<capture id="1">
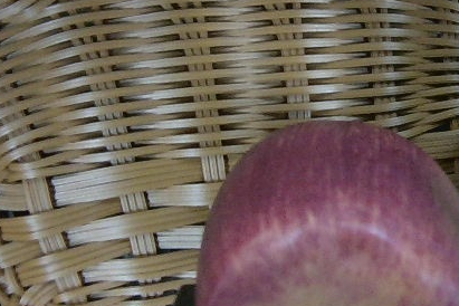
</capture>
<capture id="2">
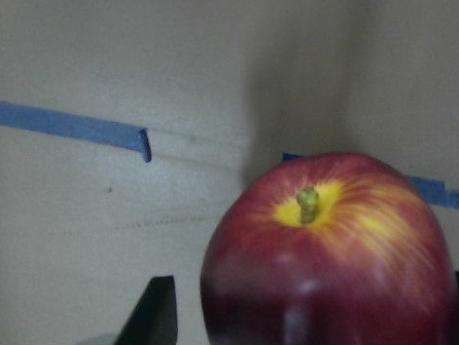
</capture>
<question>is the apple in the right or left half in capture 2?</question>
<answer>Right.</answer>
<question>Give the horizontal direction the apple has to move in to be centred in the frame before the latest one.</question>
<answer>Left.</answer>
